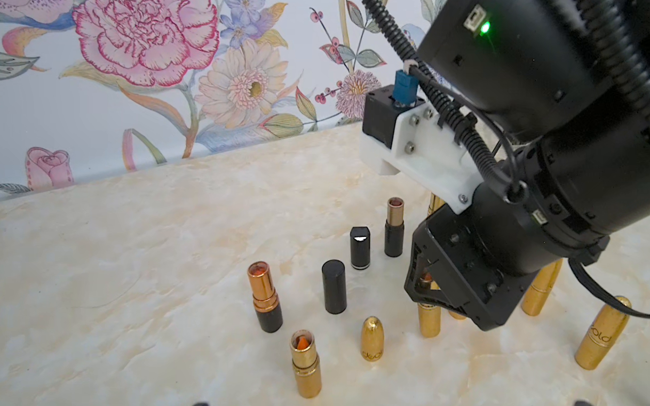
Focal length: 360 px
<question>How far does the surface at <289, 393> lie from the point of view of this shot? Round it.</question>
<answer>0.28 m.</answer>
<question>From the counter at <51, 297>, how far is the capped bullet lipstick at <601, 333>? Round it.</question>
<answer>0.48 m.</answer>
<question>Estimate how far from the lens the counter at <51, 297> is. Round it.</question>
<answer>0.38 m.</answer>
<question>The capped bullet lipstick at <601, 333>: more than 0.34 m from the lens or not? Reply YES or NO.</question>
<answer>NO.</answer>
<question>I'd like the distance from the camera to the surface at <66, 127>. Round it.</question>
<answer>0.54 m.</answer>
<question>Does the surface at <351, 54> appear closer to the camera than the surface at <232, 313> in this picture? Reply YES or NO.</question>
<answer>NO.</answer>
